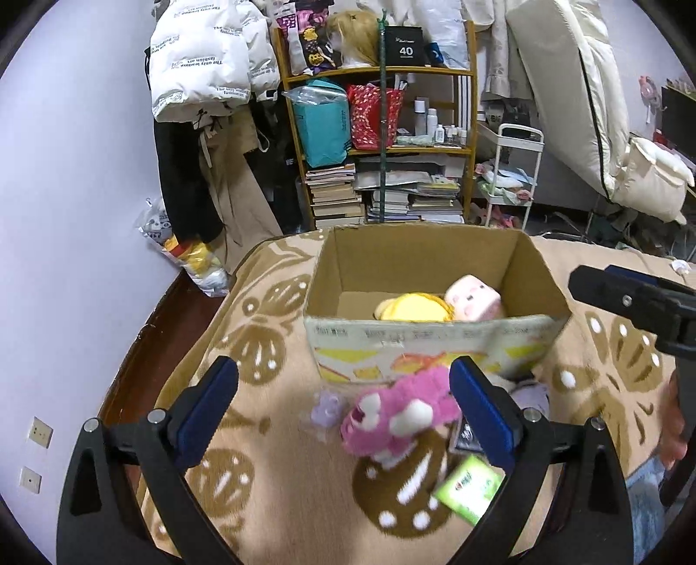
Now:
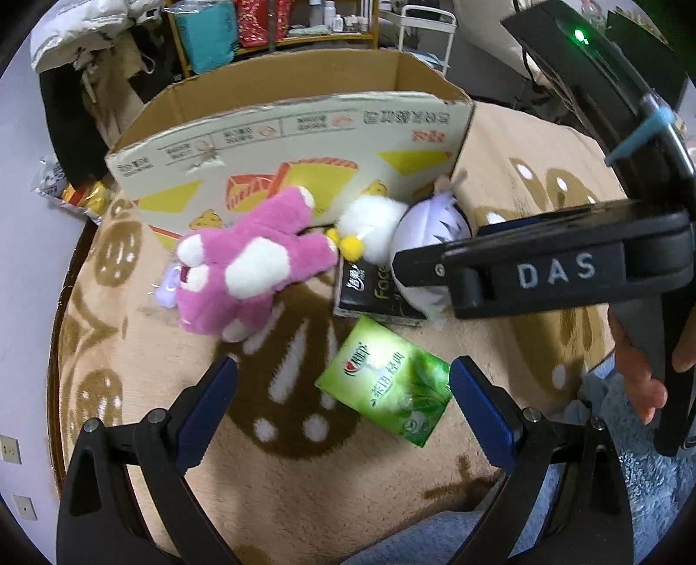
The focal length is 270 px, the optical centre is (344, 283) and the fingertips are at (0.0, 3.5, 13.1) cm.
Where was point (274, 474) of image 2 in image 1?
[384, 547]
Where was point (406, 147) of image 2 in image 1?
[521, 344]
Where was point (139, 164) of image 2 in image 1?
[337, 331]
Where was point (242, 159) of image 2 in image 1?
[418, 346]
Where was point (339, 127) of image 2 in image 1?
[487, 336]
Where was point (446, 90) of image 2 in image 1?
[554, 300]
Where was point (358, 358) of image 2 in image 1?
[465, 481]
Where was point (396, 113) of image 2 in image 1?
[522, 328]
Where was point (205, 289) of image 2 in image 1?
[374, 430]
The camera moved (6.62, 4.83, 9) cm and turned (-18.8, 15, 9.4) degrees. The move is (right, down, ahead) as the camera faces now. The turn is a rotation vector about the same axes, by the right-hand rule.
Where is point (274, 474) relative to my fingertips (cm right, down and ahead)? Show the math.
Same point in image 1: (384, 547)
Lens distortion: too large to triangulate
Estimated depth ≈ 13.9 cm
Right of the camera ≈ -4.6 cm
Down from the camera ≈ 12.6 cm
Offset = (right, down, depth) − fingertips = (-4.6, 12.6, 13.9) − (0.0, 3.5, 13.1) = (-4.6, 9.1, 0.8) cm
Between the fingers? no
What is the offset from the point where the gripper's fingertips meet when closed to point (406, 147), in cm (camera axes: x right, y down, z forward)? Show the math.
Same point in image 1: (521, 344)
Lens distortion: too large to triangulate
Estimated depth ≈ 15.6 cm
Right of the camera ≈ 4.0 cm
Down from the camera ≈ -8.9 cm
Offset = (right, down, depth) − fingertips = (4.0, -8.9, 15.6) − (0.0, 3.5, 13.1) = (4.0, -12.4, 2.5) cm
Between the fingers? no
